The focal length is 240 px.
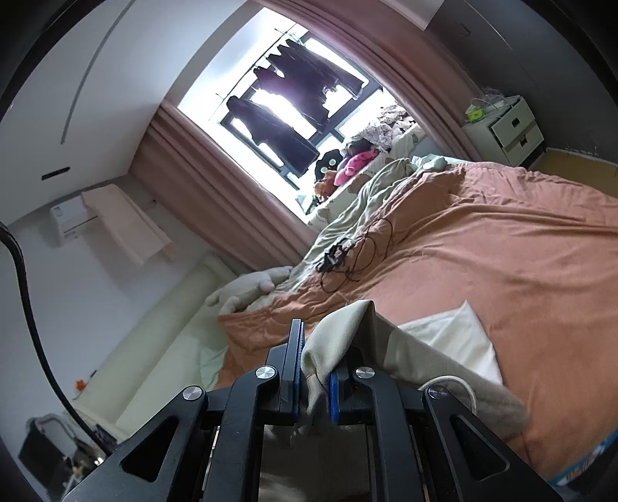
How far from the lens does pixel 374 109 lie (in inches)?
85.70

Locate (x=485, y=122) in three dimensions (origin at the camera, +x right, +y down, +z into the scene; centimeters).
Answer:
(104.5, -86.9, 95.2)

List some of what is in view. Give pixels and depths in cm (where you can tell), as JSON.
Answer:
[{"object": "garment", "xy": [452, 340], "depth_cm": 36.6}, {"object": "white nightstand", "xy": [506, 124]}, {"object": "white drawstring", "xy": [470, 389]}]

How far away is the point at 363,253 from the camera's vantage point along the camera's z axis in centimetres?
95.6

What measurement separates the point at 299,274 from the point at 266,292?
0.825 feet

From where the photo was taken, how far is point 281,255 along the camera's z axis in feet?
6.714

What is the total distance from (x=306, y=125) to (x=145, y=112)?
1.663 m

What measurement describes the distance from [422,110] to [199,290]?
2.250 m

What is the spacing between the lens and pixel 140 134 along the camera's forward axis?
1543mm

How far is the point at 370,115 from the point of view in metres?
2.219

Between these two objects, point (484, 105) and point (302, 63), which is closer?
point (484, 105)

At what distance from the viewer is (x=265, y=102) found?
85.01 inches

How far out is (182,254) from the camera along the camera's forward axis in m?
2.011

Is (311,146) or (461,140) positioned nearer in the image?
(461,140)

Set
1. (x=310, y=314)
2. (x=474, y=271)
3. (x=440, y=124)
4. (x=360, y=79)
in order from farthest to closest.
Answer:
(x=360, y=79) > (x=440, y=124) > (x=310, y=314) > (x=474, y=271)

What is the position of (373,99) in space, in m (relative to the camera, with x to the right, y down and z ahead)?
(0.683, -1.862, 2.125)

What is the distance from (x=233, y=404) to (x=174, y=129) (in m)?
2.316

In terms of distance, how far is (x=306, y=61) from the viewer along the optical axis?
1538mm
